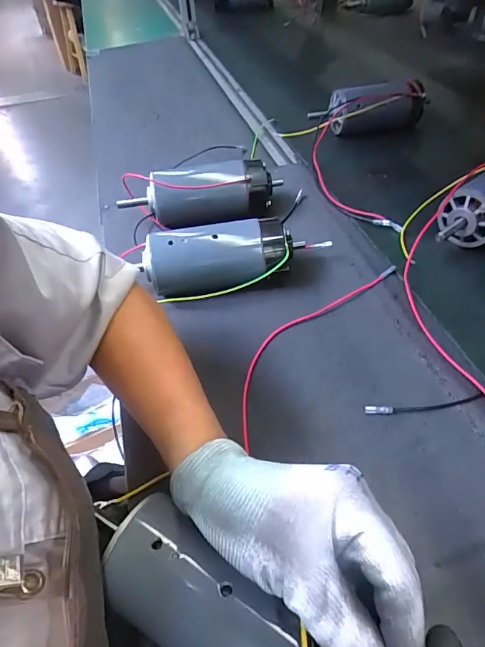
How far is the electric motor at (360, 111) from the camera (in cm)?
72.7
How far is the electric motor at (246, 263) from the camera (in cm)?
48.4
